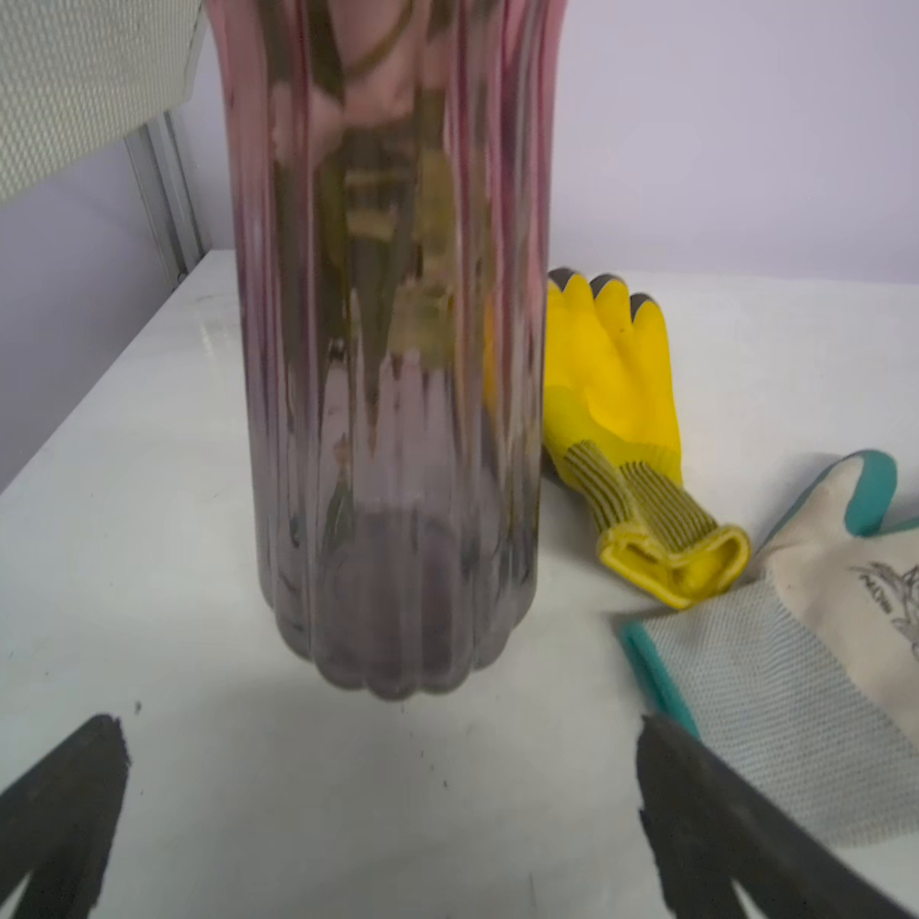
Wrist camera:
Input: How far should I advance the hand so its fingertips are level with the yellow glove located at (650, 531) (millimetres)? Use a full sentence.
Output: The forward distance from the fingertips along the approach axis to the yellow glove located at (650, 531) is 96 millimetres.
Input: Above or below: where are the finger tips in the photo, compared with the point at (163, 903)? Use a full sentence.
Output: The finger tips appear above the point at (163, 903) in the photo.
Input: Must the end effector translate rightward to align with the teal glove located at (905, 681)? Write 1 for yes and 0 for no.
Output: 1
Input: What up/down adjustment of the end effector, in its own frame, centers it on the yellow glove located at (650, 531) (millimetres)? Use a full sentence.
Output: The up/down offset of the yellow glove located at (650, 531) from the tool axis, in the end effector's frame, is 22 millimetres down.
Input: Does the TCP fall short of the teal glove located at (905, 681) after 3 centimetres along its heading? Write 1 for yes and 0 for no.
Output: 1
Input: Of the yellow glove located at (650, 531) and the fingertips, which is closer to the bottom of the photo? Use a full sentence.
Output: The fingertips are closer to the bottom edge than the yellow glove located at (650, 531).
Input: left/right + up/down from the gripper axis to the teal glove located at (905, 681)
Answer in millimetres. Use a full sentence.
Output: The sideways and vertical offset from the gripper's axis to the teal glove located at (905, 681) is 169 millimetres right and 50 millimetres down.
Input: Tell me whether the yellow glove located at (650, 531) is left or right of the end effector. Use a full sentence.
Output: To line up with the yellow glove located at (650, 531), the gripper must shift right.
